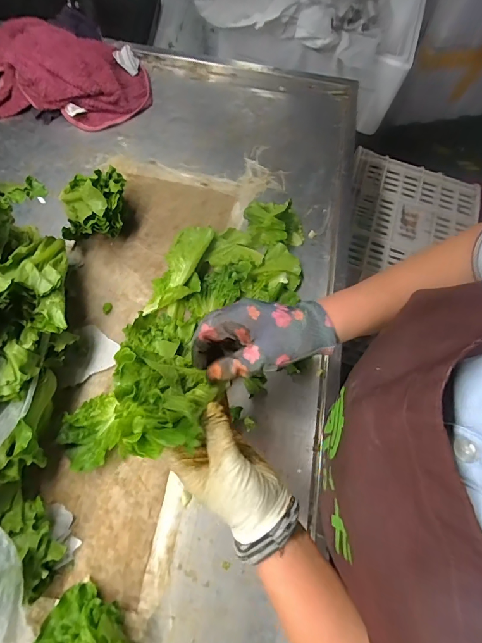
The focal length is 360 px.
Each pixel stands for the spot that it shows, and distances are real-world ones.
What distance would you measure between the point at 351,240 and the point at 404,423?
0.680m

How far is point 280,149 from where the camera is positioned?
1.991ft

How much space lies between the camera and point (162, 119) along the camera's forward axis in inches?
23.79

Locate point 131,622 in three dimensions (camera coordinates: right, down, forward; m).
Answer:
(-0.114, 0.309, 0.405)

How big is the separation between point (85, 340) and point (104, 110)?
1.347 feet

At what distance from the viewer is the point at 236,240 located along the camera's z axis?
1.765 feet

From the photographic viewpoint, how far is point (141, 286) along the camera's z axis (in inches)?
20.27

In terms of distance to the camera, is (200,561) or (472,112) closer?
(200,561)

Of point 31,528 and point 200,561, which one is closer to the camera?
point 31,528

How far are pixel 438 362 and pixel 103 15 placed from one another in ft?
4.110

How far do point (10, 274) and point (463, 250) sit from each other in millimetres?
466

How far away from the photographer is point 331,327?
329 millimetres

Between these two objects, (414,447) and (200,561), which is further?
(200,561)

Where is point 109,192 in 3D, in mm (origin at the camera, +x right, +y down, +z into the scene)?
(-177, -174, 460)

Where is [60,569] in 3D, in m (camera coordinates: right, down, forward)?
(-0.197, 0.266, 0.414)

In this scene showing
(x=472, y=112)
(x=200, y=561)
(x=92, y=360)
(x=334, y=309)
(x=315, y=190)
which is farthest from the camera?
(x=472, y=112)

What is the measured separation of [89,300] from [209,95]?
442 mm

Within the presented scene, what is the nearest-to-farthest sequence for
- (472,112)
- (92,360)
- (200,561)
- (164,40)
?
1. (200,561)
2. (92,360)
3. (164,40)
4. (472,112)

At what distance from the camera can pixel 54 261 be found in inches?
16.73

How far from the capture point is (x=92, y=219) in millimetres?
470

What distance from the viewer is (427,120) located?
152.9cm

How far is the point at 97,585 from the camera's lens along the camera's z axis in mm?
411

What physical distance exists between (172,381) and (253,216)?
325 millimetres
